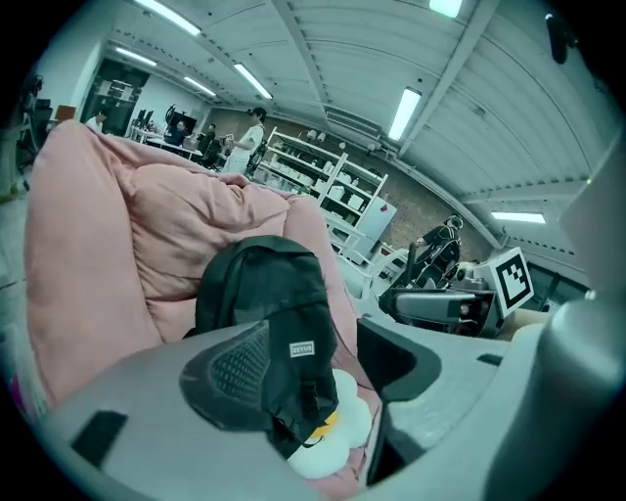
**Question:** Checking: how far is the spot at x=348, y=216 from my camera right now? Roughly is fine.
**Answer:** 11 ft

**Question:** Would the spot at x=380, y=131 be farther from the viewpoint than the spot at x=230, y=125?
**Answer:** no

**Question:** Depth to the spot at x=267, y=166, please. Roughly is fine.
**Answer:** 11 ft

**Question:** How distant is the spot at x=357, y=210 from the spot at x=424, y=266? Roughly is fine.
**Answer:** 6 ft

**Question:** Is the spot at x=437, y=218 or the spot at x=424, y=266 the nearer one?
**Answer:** the spot at x=424, y=266

